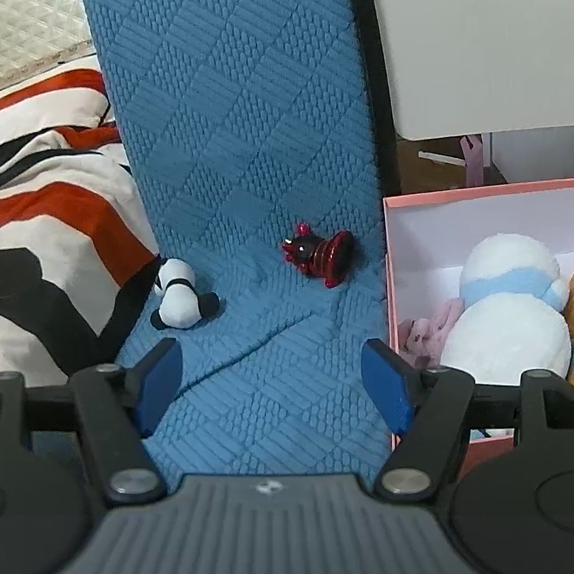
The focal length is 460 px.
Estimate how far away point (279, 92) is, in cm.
54.7
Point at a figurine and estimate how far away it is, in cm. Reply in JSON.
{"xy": [319, 252], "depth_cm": 60.9}
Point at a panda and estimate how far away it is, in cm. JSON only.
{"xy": [180, 301], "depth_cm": 59.6}
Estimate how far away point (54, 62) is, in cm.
103.8
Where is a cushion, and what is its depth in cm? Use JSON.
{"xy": [239, 100], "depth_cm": 56.5}
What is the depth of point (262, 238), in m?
0.670
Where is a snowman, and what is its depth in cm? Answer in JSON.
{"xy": [506, 314], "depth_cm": 35.1}
